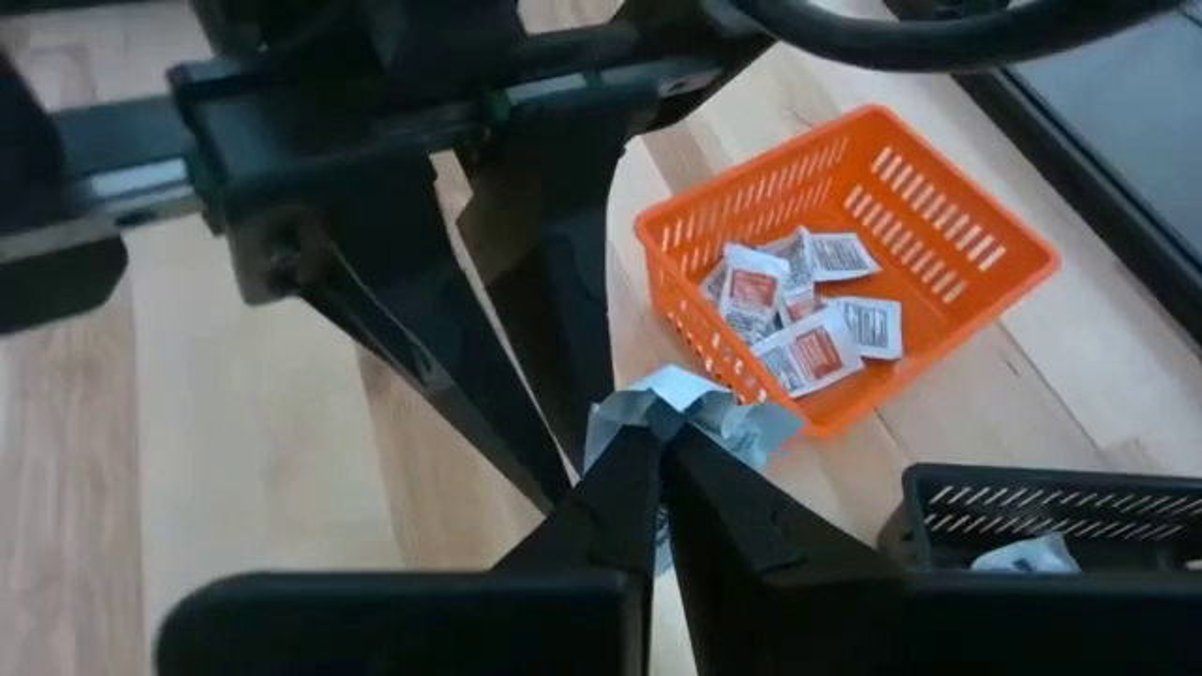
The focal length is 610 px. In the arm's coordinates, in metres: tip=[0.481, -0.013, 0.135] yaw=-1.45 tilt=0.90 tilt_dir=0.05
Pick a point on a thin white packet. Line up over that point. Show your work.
Thin white packet: pixel (808, 355)
Going straight down, the gripper lands at: (664, 444)
Offset right in the image ≈ 0.093 m
Offset up in the image ≈ 0.097 m
Image right, in the arm's axes = (cos(yaw), sin(yaw)) = (cos(-1.45), sin(-1.45)) = (0.121, -0.993)
Image up, in the arm's axes = (-sin(yaw), cos(yaw)) = (0.993, 0.121)
Move = offset right × image right + offset up × image up = 0.093 × (0.121, -0.993) + 0.097 × (0.993, 0.121) = (0.108, -0.081) m
Target = tip + move = (0.481, -0.013) + (0.108, -0.081) = (0.589, -0.094) m
Distance to move = √(0.108² + (-0.081)²) = 0.135 m
Lined up before the move (within 0.02 m)? 0.135 ≥ 0.02, so no
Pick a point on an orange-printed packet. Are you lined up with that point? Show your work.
Orange-printed packet: pixel (757, 271)
Going straight down, the gripper lands at: (664, 444)
Offset right in the image ≈ 0.072 m
Offset up in the image ≈ 0.138 m
Image right, in the arm's axes = (cos(yaw), sin(yaw)) = (cos(-1.45), sin(-1.45)) = (0.121, -0.993)
Image up, in the arm's axes = (-sin(yaw), cos(yaw)) = (0.993, 0.121)
Move = offset right × image right + offset up × image up = 0.072 × (0.121, -0.993) + 0.138 × (0.993, 0.121) = (0.146, -0.055) m
Target = tip + move = (0.481, -0.013) + (0.146, -0.055) = (0.627, -0.068) m
Distance to move = √(0.146² + (-0.055)²) = 0.156 m
Lined up (within 0.02 m)? 0.156 ≥ 0.02, so no
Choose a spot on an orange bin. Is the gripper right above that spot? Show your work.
Orange bin: pixel (857, 179)
Going straight down, the gripper lands at: (664, 444)
Offset right in the image ≈ 0.129 m
Offset up in the image ≈ 0.194 m
Image right, in the arm's axes = (cos(yaw), sin(yaw)) = (cos(-1.45), sin(-1.45)) = (0.121, -0.993)
Image up, in the arm's axes = (-sin(yaw), cos(yaw)) = (0.993, 0.121)
Move = offset right × image right + offset up × image up = 0.129 × (0.121, -0.993) + 0.194 × (0.993, 0.121) = (0.208, -0.105) m
Target = tip + move = (0.481, -0.013) + (0.208, -0.105) = (0.689, -0.118) m
Distance to move = √(0.208² + (-0.105)²) = 0.233 m
Lined up (within 0.02 m)? 0.233 ≥ 0.02, so no
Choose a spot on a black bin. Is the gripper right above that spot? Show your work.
Black bin: pixel (1124, 517)
Going straight down, the gripper lands at: (664, 444)
Offset right in the image ≈ 0.199 m
Offset up in the image ≈ 0.021 m (measured in the arm's xy plane; from this camera angle, the point appears below the landing spot)
Image right, in the arm's axes = (cos(yaw), sin(yaw)) = (cos(-1.45), sin(-1.45)) = (0.121, -0.993)
Image up, in the arm's axes = (-sin(yaw), cos(yaw)) = (0.993, 0.121)
Move = offset right × image right + offset up × image up = 0.199 × (0.121, -0.993) + 0.021 × (0.993, 0.121) = (0.045, -0.195) m
Target = tip + move = (0.481, -0.013) + (0.045, -0.195) = (0.526, -0.208) m
Distance to move = √(0.045² + (-0.195)²) = 0.200 m
Lined up (within 0.02 m)? 0.200 ≥ 0.02, so no
